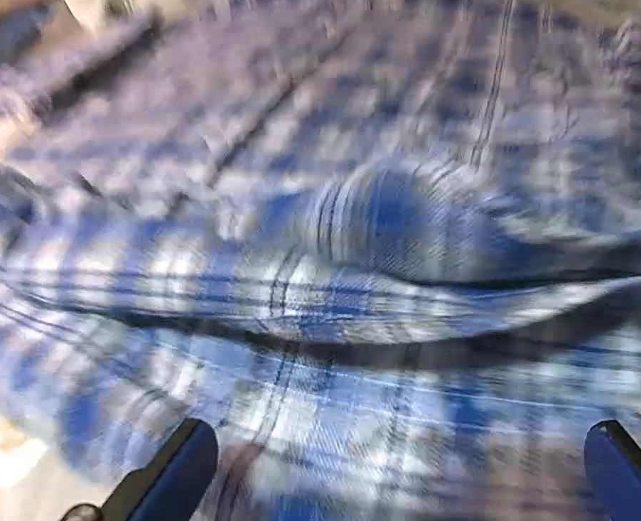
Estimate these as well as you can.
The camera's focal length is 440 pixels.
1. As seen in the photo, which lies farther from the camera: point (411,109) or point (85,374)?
point (411,109)
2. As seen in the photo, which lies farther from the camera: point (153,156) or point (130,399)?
point (153,156)
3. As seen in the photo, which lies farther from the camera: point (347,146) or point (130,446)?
point (347,146)
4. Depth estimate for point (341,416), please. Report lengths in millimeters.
137mm
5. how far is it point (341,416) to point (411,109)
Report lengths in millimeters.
195mm
